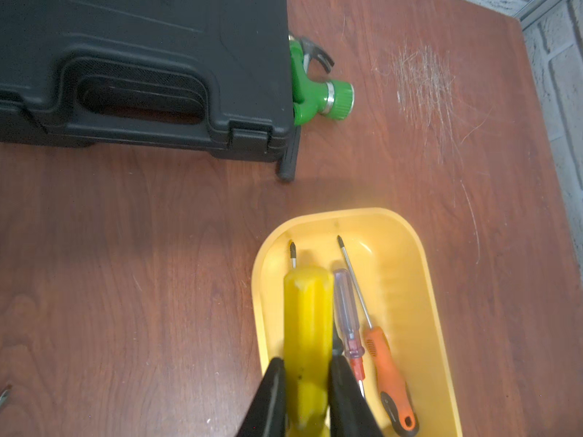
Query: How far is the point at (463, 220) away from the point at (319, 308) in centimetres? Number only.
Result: 36.0
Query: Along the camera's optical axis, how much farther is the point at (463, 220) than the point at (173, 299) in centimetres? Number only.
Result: 11.1
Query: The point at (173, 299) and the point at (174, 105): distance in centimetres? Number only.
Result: 16.4
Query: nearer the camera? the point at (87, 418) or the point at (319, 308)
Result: point at (319, 308)
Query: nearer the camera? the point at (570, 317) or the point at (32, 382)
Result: point at (32, 382)
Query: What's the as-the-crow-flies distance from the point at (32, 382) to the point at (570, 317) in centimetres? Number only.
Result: 67.3
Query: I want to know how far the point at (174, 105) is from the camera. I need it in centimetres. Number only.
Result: 23.3
